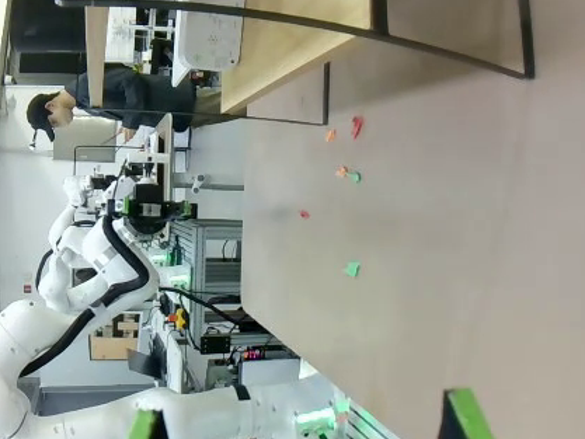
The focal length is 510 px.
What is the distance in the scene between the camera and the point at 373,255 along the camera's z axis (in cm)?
61.4

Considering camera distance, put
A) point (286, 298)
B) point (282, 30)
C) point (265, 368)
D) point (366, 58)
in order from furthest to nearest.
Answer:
1. point (265, 368)
2. point (286, 298)
3. point (366, 58)
4. point (282, 30)

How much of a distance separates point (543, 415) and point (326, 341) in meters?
0.40

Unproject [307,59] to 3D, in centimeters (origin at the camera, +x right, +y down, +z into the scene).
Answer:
(1.5, -13.3, 41.3)

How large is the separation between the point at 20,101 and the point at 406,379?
20.811 ft

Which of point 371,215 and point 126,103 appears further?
point 126,103

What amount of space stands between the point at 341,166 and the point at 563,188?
371mm

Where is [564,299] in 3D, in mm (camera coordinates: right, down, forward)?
(208, 55, 348)

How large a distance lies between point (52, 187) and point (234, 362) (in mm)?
4335

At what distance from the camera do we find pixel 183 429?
0.80 metres

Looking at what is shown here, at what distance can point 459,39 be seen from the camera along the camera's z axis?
18.24 inches

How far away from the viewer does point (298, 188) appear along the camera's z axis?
0.83 meters

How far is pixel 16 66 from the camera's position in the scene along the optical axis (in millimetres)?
5686

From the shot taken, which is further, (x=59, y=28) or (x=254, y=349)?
(x=254, y=349)

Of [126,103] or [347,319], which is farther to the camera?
[126,103]

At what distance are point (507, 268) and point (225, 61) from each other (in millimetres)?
415

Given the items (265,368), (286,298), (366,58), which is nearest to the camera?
(366,58)

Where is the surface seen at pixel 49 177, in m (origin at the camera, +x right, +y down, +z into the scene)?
(-2.948, -0.564, 5.765)

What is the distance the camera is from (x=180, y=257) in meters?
2.67

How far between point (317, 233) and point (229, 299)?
1.94 metres

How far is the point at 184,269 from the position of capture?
2461mm

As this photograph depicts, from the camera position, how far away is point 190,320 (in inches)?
93.66

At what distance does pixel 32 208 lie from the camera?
18.632 feet
